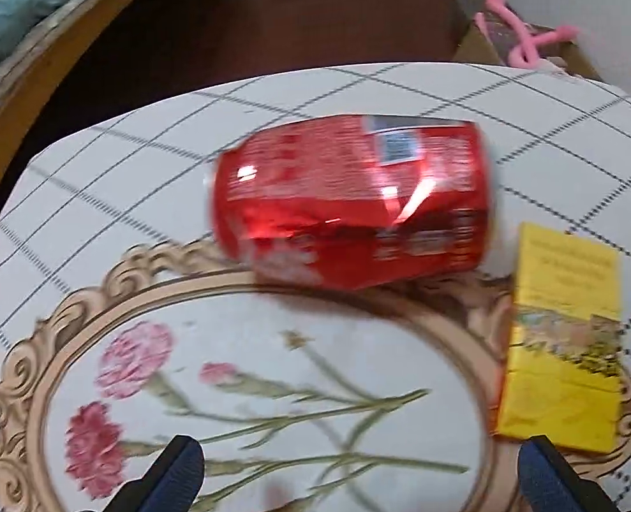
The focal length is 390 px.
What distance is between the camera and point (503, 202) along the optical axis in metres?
0.190

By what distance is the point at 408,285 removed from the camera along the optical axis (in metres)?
0.174

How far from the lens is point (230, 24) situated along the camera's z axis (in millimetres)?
1294

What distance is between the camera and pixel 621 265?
0.162m

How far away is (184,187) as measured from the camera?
0.753 feet

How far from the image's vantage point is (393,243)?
0.448ft

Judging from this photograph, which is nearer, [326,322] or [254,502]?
[254,502]

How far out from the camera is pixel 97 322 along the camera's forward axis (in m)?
0.192

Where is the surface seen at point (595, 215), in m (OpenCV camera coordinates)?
(0.155, -0.030, 0.179)

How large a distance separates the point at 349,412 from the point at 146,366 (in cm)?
10.2

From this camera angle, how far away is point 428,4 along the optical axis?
1220 millimetres

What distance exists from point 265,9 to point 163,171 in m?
1.439

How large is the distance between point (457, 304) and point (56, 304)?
23.0 cm

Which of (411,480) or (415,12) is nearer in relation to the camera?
(411,480)

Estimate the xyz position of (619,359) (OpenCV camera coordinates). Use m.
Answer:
(0.132, 0.039, 0.128)

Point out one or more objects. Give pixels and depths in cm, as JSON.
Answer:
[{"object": "red can", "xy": [357, 197], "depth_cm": 13.6}, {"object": "counter", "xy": [293, 102], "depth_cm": 25.5}, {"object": "yellow pack", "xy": [563, 339], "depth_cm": 13.7}]

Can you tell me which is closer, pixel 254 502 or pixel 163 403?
pixel 254 502

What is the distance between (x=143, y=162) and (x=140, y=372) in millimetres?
150
